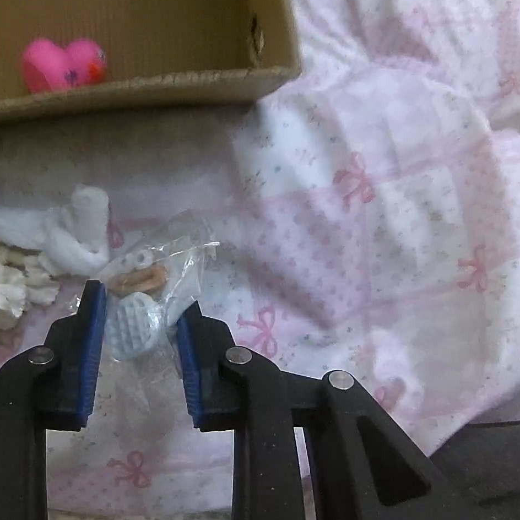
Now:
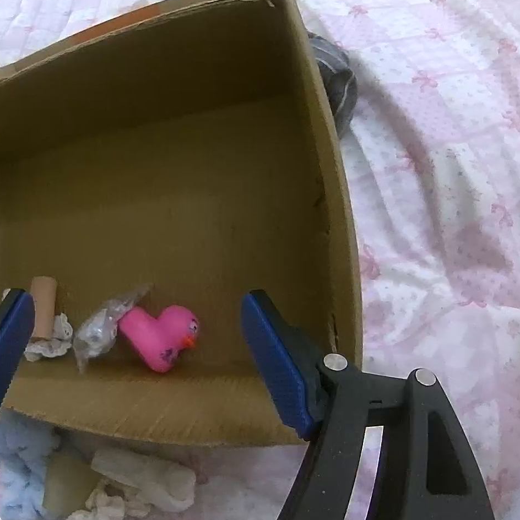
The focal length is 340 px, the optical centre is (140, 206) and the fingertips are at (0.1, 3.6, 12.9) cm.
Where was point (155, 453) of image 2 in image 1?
[57, 202]
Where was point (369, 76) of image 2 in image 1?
out of view
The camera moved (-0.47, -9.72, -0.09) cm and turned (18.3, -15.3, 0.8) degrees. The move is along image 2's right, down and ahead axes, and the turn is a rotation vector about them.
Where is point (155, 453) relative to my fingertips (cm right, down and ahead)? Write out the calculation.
In image 1: (57, 202)
Lens distortion: too large to triangulate
Depth ≈ 17.4 cm
Right of the camera ≈ 1.0 cm
Down from the camera ≈ 15.7 cm
From the fingertips = (right, down, depth) - fingertips = (1.0, 15.7, 17.4) - (0.1, 3.6, 12.9) = (0.9, 12.1, 4.5) cm
Would the fingertips close on that exact spot? no
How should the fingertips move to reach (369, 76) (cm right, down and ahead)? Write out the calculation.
In image 1: out of view, so can't triangulate
Depth ≈ 22.4 cm
Right of the camera ≈ 19.5 cm
Down from the camera ≈ -11.1 cm
From the fingertips = (right, down, depth) - fingertips = (19.5, -11.1, 22.4) - (0.1, 3.6, 12.9) = (19.4, -14.7, 9.5) cm
Would the fingertips close on that exact spot? no
